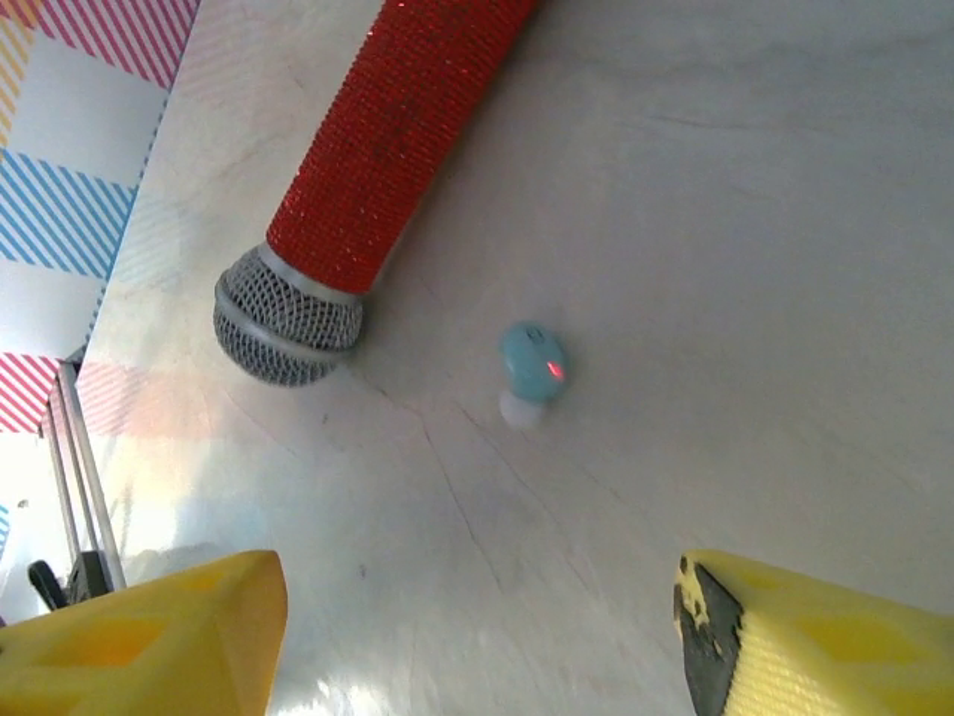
(1) My fingers need to get to the red cylinder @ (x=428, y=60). Left or right, up or down, forward or back, by how much each?
Solution: 1.4 centimeters left, 7.6 centimeters up, 12.1 centimeters forward
(2) Relative to my fingertips, how far to the side is the pale blue-green earbud?
Solution: 1.5 centimeters right
(3) In the approach direction, what's the distance between the fingertips and the pale blue-green earbud?
Solution: Approximately 6.8 centimeters
(4) What vertical jog, in the tool frame, puts the fingertips in line with the pale blue-green earbud?
Solution: 0.6 centimeters up
